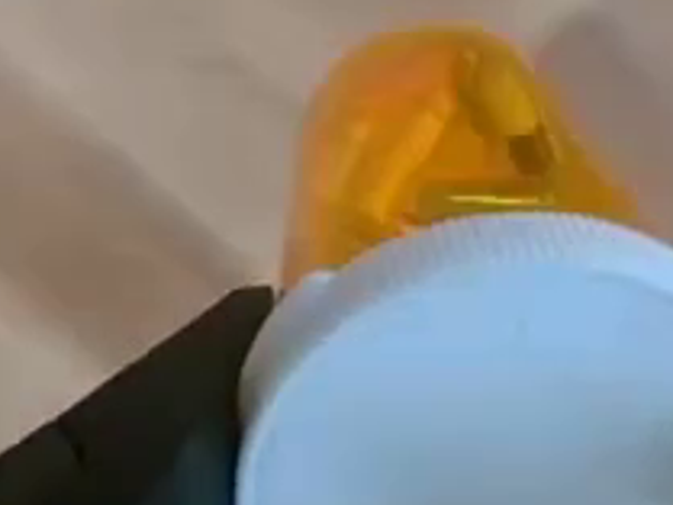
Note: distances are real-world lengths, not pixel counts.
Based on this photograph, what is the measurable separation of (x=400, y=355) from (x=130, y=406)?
0.02 meters

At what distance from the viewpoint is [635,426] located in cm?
8.0

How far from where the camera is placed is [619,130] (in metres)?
0.19

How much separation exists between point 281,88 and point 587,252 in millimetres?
125

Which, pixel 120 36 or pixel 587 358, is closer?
pixel 587 358

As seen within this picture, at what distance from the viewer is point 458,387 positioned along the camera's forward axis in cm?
7.8

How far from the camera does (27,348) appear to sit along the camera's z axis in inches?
9.33

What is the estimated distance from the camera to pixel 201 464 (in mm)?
78

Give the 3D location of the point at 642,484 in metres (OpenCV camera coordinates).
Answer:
(0.024, 0.018, 0.082)

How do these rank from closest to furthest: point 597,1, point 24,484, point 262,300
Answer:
point 24,484 < point 262,300 < point 597,1

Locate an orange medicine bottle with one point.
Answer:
(429, 162)

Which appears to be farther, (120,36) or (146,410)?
(120,36)

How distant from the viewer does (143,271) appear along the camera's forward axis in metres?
0.22

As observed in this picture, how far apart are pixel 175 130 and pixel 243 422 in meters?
0.12

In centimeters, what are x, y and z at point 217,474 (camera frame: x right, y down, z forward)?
(-0.9, 1.7, 8.2)

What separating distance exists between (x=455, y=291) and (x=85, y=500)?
28 mm

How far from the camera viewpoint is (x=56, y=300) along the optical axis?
8.99 inches

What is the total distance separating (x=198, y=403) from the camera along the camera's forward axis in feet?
0.26

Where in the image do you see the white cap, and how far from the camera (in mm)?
(513, 445), 80 mm
